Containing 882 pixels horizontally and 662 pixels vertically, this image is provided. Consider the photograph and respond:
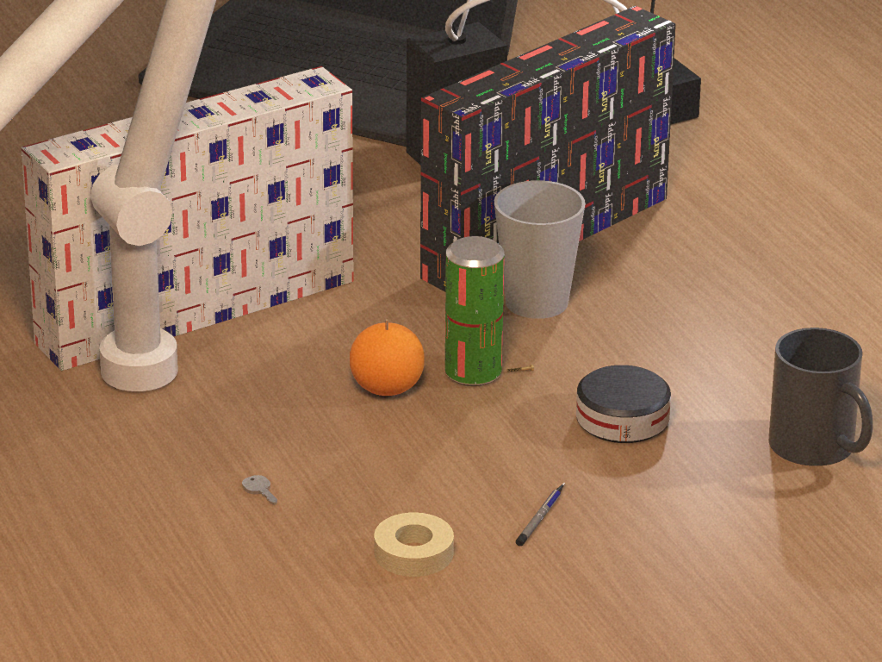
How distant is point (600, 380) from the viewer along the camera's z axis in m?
2.897

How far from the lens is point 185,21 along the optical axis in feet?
9.141

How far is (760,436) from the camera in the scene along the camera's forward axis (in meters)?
2.884

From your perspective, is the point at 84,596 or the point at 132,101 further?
the point at 132,101

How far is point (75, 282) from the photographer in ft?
9.613

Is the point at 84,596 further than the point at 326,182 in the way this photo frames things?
No

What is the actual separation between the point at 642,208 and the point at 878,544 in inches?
23.85

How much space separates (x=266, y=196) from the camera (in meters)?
3.005

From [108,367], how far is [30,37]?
0.430m

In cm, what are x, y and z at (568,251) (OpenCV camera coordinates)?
(12.0, -7.5, 302.0)

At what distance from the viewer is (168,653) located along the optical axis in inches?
102.45

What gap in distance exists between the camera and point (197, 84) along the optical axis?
11.293ft

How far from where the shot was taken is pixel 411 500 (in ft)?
9.164

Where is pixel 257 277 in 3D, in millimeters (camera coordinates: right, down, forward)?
(-175, -51, 3043)

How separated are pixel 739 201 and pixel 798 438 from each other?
1.578 feet

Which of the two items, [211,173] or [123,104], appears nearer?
[211,173]

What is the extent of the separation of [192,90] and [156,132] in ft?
2.029
